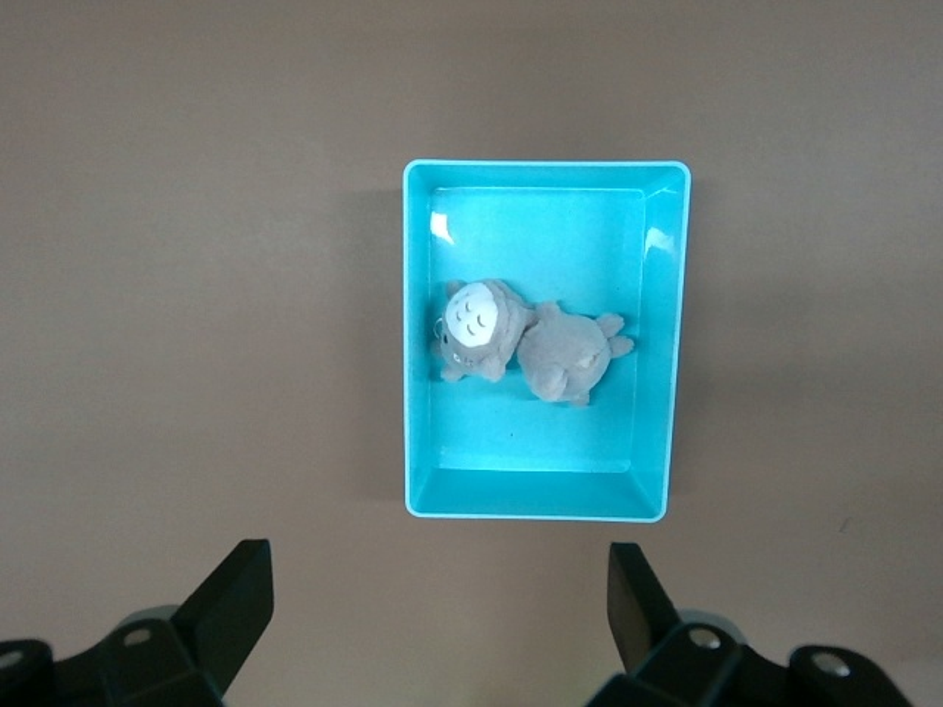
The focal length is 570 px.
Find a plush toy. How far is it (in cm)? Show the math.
Location: (523, 345)
Edges: (519, 345), (607, 364)
Size in pixels = √((607 − 519)² + (364 − 345)²) = 90 px
Physical size ≈ 8.6 cm
Depth = focal length × physical size ÷ size in pixels = 570 × 8.6 ÷ 90 = 54.5 cm
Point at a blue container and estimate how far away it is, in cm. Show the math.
Location: (674, 326)
Edges: (542, 519), (546, 163)
Size in pixels = √((546 − 542)² + (519 − 163)²) = 356 px
Physical size ≈ 32.5 cm
Depth = focal length × physical size ÷ size in pixels = 570 × 32.5 ÷ 356 = 52.0 cm
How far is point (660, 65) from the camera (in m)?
0.554
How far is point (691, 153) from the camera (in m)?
0.568
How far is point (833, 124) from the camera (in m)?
0.558
